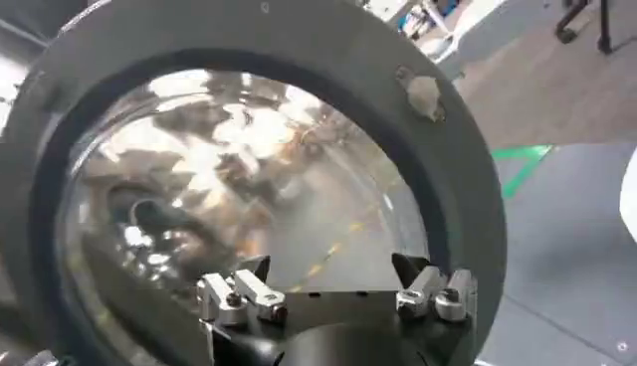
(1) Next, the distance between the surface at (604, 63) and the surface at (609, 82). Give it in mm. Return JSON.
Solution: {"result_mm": 156}
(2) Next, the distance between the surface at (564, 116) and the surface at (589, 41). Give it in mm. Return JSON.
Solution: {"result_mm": 527}
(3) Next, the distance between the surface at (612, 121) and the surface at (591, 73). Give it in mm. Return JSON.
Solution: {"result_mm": 357}
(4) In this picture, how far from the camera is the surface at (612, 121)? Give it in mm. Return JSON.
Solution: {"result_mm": 912}
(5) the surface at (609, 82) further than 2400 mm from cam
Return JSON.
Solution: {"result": false}
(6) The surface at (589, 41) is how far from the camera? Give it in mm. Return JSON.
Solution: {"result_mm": 1333}
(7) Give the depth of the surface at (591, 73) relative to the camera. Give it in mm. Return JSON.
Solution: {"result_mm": 1154}
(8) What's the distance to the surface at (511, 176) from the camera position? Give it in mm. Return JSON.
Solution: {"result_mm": 1077}
